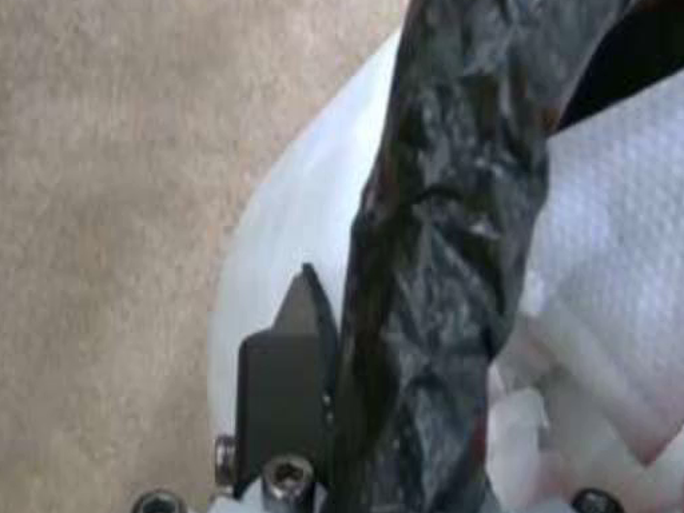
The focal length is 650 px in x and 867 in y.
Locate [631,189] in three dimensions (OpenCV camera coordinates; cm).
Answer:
(6.4, -1.1, 15.6)

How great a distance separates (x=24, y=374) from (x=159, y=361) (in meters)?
0.095

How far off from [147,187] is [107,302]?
8.4 centimetres

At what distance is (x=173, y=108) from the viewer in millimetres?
556

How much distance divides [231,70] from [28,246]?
226mm

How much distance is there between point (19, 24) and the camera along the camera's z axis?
1.693 ft

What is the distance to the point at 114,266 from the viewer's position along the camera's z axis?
1.585ft

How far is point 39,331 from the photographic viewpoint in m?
0.441

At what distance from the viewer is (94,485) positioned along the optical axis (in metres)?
0.424

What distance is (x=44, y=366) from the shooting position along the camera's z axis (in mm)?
435

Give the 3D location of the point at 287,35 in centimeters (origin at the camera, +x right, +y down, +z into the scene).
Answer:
(-5.4, -16.0, 64.7)

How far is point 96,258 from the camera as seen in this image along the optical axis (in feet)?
1.572

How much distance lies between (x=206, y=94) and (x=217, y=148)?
0.139 ft

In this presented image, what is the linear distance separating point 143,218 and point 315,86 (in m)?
0.211

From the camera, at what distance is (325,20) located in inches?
26.75

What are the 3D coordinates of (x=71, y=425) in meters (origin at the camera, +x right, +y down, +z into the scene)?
(-0.187, 0.087, 0.430)

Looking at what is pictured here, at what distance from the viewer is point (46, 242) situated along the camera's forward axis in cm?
46.5
